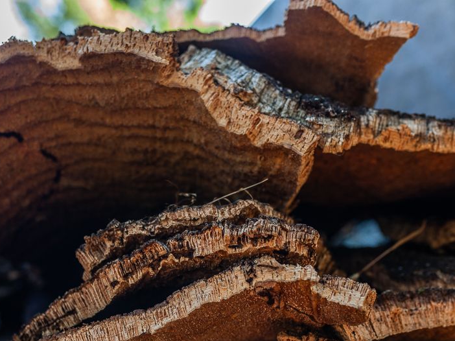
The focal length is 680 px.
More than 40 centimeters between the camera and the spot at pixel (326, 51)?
yes
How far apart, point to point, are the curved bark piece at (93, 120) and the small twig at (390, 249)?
26.8 centimeters
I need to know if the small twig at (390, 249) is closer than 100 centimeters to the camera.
yes
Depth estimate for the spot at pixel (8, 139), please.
53.5 centimeters
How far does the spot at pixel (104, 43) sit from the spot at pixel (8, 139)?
11.7 centimeters
